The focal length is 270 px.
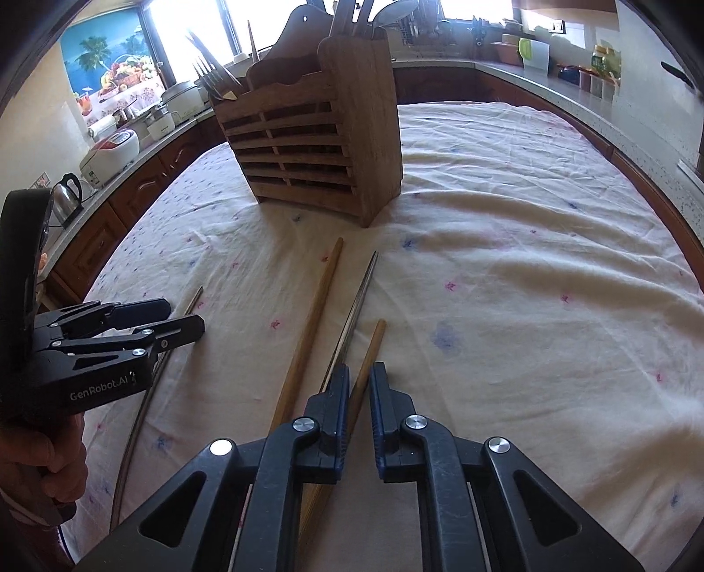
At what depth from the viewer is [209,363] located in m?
0.149

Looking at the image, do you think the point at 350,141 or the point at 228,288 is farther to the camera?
the point at 228,288

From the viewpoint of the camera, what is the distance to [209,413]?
12.8 centimetres

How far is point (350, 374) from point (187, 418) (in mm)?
104

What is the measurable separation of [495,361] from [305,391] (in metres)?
0.095

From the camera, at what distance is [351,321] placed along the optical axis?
14.8 centimetres

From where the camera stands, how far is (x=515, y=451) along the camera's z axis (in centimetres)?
6.0

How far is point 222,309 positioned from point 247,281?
0.090 ft

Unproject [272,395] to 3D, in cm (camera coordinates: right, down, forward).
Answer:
(-4.4, 4.8, 13.0)

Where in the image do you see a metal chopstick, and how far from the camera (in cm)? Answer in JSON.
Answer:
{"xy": [357, 304], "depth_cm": 15.5}

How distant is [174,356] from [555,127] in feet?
1.909

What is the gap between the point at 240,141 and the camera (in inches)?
7.65

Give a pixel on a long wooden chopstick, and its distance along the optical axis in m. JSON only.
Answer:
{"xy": [313, 326], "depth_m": 0.150}

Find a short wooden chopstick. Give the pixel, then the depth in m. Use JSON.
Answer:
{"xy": [370, 357], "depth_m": 0.132}

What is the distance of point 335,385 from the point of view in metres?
0.106

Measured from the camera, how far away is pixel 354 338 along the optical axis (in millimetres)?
142

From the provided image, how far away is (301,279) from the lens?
0.577 ft

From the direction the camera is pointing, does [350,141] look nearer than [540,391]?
No

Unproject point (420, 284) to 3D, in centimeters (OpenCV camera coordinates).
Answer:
(3.7, -1.1, 15.6)

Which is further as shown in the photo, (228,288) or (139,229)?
(139,229)

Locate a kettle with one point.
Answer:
(66, 194)
